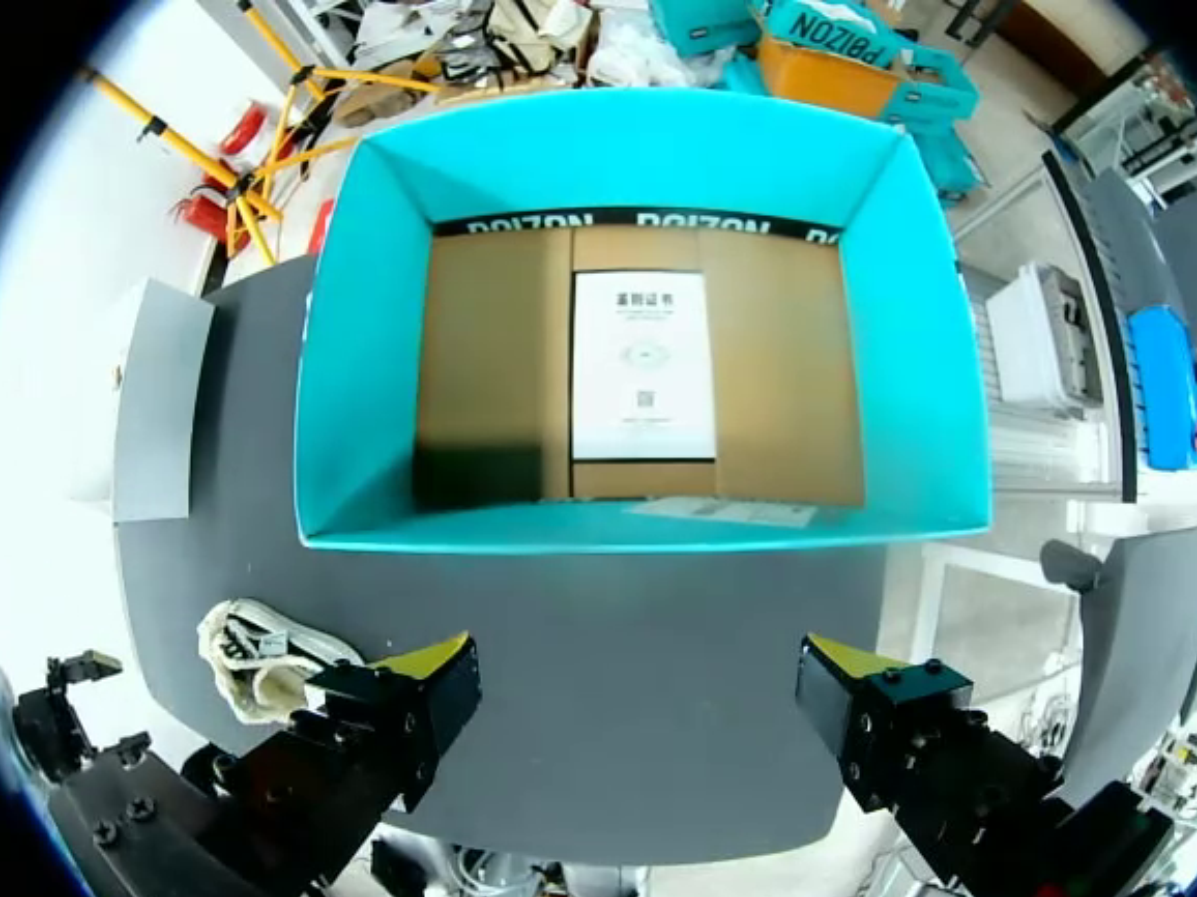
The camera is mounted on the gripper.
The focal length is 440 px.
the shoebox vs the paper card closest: the shoebox
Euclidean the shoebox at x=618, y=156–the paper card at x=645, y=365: 17.2 centimetres
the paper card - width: 11.3 centimetres
